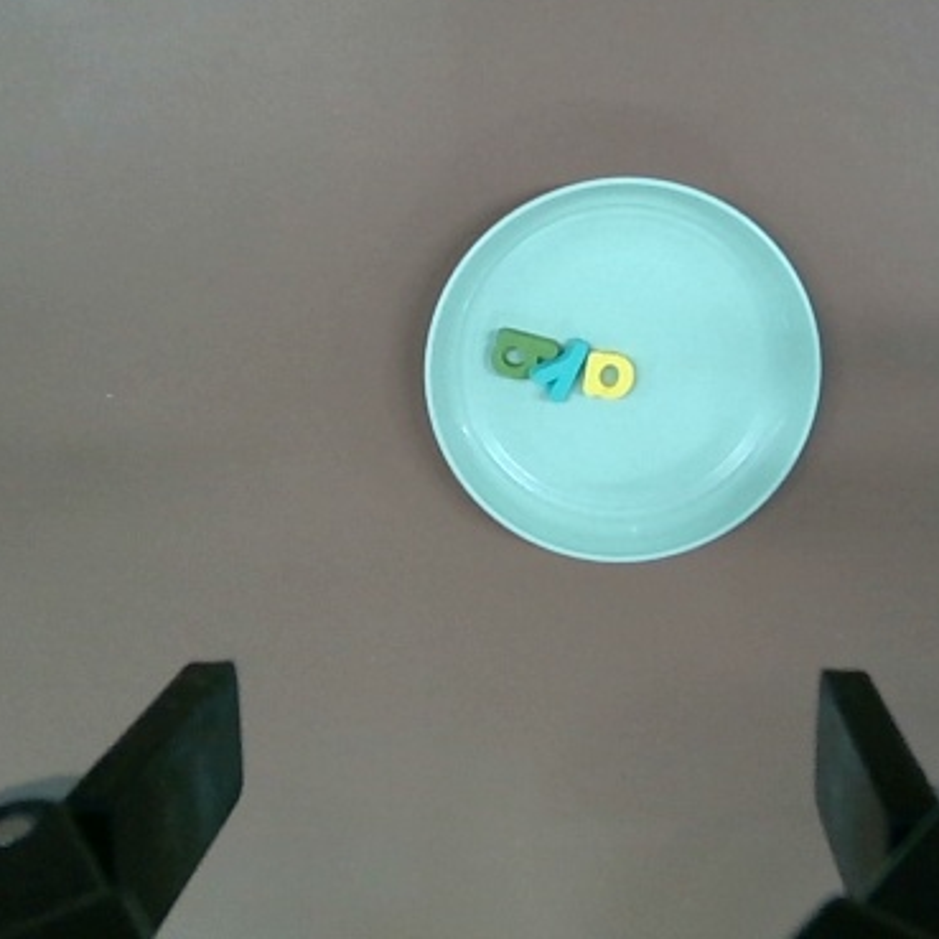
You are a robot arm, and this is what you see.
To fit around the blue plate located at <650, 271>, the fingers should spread 8 in.
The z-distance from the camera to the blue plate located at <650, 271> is 20 in.
